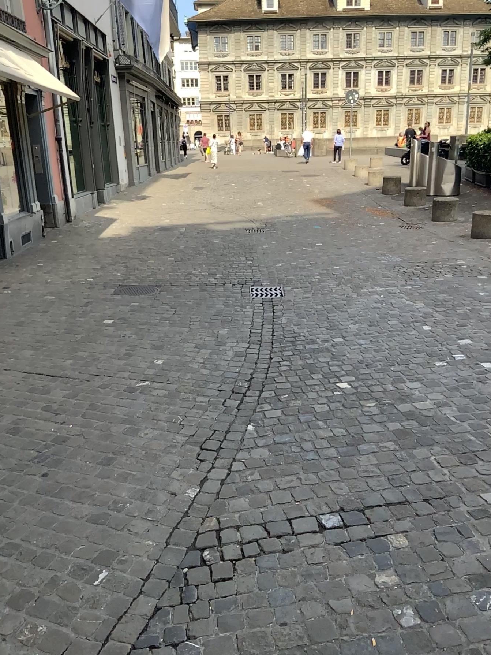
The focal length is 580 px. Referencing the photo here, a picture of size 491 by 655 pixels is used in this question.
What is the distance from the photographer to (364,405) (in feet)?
11.9

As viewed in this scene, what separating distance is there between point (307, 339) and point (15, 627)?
328 centimetres

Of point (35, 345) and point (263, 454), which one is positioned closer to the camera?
point (263, 454)

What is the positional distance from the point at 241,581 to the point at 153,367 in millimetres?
2385

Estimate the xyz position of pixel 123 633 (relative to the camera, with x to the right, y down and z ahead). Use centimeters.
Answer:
(-41, 104, 198)

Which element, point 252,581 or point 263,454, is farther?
point 263,454

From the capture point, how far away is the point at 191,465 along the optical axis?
3032mm

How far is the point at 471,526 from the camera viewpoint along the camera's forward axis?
2.40m

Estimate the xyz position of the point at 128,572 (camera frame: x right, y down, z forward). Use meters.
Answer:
(-0.45, 0.95, 2.26)

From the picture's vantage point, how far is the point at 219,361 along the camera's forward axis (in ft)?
14.7

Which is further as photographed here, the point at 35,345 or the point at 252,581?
the point at 35,345

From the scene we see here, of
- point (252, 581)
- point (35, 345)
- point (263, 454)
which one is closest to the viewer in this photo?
point (252, 581)

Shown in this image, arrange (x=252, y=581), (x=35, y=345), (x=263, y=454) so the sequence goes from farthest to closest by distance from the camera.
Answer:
(x=35, y=345) → (x=263, y=454) → (x=252, y=581)

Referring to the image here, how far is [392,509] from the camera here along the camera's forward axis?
257cm

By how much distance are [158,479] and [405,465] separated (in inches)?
48.5

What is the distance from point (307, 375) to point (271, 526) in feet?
5.74

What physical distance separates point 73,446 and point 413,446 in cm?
184

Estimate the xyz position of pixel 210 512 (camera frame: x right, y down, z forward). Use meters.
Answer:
(-0.16, 0.83, 2.63)

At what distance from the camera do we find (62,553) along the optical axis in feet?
7.77

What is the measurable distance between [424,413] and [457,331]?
164 cm

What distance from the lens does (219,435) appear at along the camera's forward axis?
3.35m

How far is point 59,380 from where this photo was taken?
13.5 feet

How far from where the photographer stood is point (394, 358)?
434 cm
